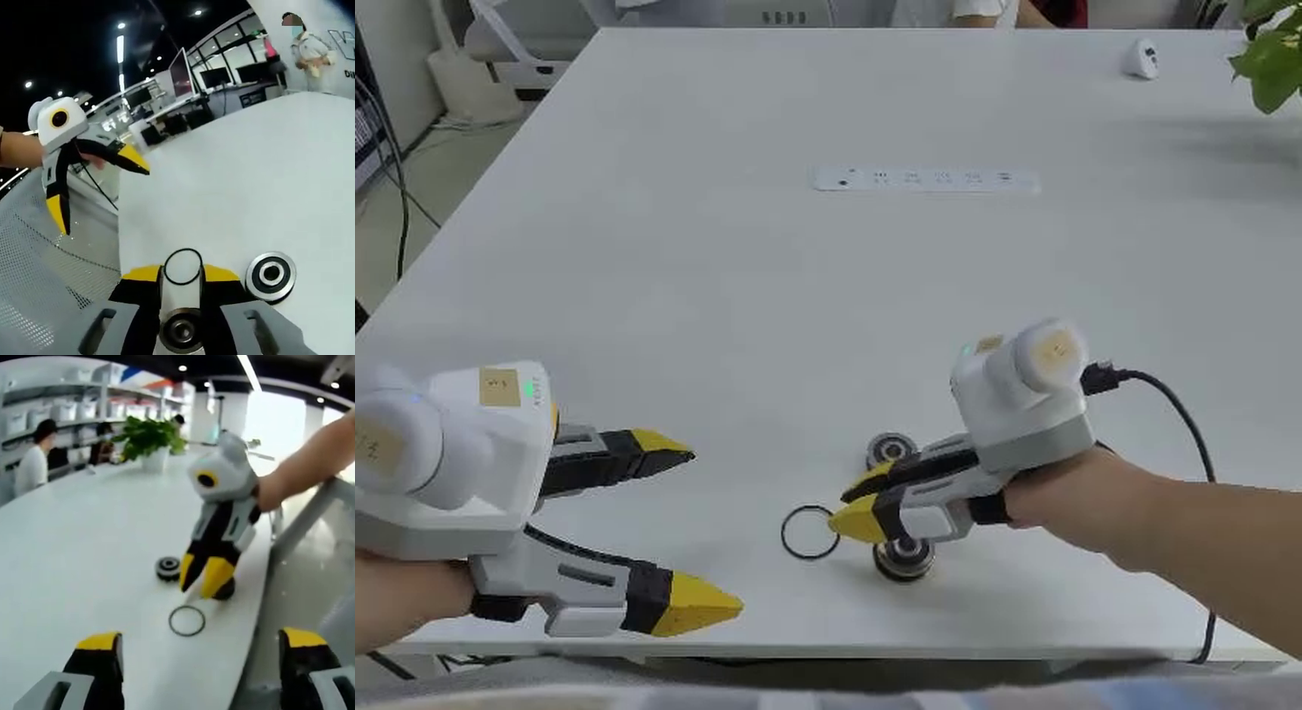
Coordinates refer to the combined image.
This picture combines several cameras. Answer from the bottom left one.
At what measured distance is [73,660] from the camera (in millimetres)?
66

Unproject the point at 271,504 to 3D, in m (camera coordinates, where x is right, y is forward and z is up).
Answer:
(0.146, 0.264, 0.046)

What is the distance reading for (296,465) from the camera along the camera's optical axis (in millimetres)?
251

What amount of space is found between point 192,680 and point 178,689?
17 mm

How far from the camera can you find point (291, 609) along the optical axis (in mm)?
226

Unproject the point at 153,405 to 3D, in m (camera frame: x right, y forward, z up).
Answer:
(-0.507, 2.977, 2.437)

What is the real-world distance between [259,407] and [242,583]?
535.4cm

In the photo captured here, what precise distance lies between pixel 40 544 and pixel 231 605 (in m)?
0.43

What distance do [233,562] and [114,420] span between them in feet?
9.11

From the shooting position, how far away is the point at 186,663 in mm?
161

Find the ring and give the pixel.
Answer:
(170, 621)

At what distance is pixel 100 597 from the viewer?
24.0 cm

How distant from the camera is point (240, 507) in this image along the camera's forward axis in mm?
217

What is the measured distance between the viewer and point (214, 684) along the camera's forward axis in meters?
0.14

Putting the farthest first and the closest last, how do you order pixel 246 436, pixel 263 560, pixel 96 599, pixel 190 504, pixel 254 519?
pixel 246 436, pixel 190 504, pixel 263 560, pixel 96 599, pixel 254 519

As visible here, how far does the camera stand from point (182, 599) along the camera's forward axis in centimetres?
23.9

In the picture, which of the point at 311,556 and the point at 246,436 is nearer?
the point at 311,556

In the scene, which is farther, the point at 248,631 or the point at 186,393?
the point at 186,393
